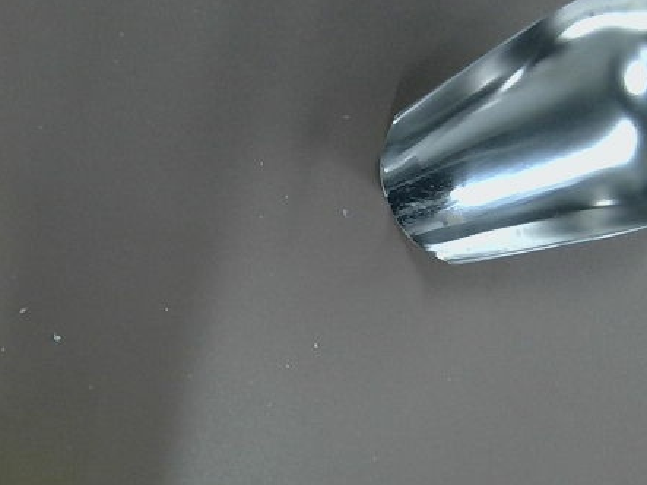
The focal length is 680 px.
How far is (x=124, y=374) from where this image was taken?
12.06 inches

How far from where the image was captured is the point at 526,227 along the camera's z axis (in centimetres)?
29.1

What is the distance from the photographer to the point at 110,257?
30.3 cm

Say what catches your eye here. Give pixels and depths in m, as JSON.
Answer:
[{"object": "metal scoop", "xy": [571, 123], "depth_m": 0.284}]

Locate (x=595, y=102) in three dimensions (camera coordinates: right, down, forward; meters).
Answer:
(0.113, -0.058, 0.283)

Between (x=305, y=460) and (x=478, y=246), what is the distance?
12.6 cm

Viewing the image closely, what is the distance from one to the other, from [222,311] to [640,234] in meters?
0.19

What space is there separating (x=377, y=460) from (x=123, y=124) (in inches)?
7.54

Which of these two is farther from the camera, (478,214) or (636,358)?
(636,358)

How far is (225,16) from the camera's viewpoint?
30.0cm

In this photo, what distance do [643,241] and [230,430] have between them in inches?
8.22

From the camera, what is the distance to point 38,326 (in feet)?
1.00

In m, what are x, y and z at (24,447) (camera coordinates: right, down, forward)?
(-0.138, 0.094, 0.307)

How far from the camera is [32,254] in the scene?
302 mm

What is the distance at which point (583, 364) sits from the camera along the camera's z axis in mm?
312

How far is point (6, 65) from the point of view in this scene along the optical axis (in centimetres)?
29.8
